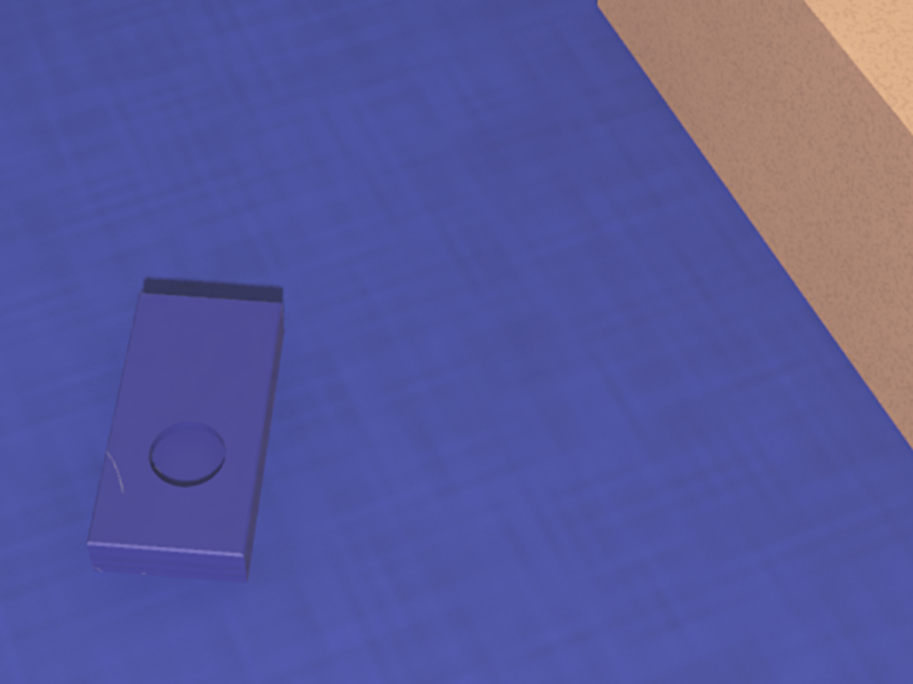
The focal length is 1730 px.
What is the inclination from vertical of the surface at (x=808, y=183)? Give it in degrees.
0 deg

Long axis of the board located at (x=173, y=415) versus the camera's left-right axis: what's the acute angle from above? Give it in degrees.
86 deg

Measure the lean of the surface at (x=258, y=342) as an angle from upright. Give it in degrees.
90 deg

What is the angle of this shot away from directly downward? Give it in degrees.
35 deg

